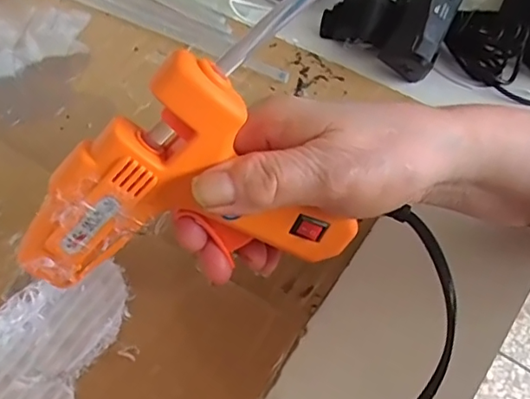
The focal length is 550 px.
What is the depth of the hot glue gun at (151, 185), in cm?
22.6
